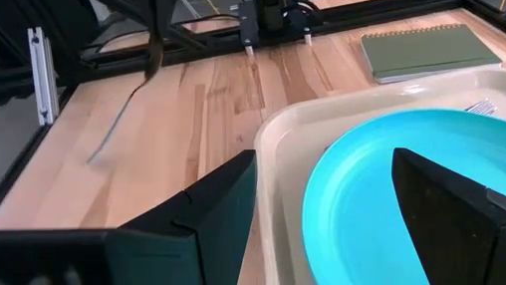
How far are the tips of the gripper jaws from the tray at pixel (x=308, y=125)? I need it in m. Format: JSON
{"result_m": 0.291}
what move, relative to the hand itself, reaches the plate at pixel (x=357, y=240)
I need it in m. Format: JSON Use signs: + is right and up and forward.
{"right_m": 0.039, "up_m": -0.145, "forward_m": 0.120}
